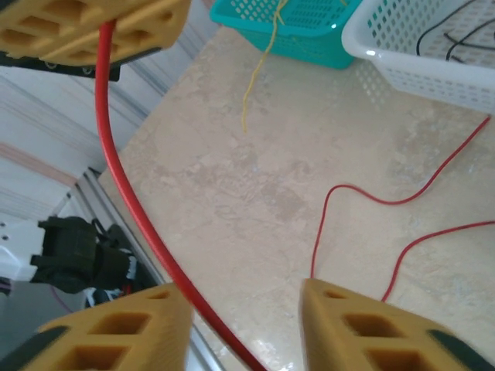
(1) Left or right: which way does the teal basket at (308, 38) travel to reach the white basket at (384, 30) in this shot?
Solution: Right.
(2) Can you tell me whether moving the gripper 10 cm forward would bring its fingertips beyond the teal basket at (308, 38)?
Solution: No.
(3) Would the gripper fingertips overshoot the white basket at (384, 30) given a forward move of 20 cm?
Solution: No.
